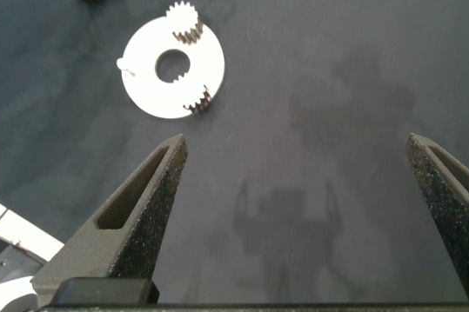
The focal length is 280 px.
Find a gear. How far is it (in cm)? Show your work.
Pixel: (182, 16)
Edges: (170, 30), (197, 16)
Span in the image = √((197 − 170)² + (30 − 16)²) = 30 px
Actual span ≈ 3.8 cm
Distance from the camera = focal length × actual span ÷ span in the image = 280 × 3.8 ÷ 30 = 35.5 cm
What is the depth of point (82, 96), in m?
0.385
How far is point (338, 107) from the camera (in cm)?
36.1
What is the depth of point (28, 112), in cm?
38.8
